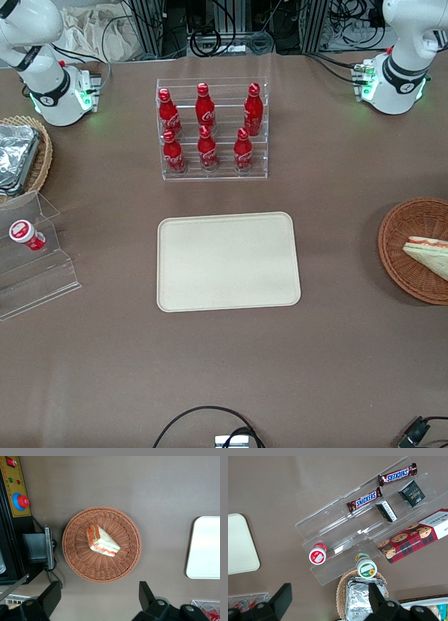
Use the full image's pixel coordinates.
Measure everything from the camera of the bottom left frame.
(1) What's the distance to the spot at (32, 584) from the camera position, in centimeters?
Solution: ~59.7cm
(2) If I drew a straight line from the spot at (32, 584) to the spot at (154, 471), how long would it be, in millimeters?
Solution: ~689mm
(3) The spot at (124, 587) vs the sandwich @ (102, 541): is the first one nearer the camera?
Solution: No
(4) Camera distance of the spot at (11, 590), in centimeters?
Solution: ~37.1cm
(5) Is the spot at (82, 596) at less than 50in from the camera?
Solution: Yes
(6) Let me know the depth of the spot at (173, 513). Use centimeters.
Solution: ~51.4cm
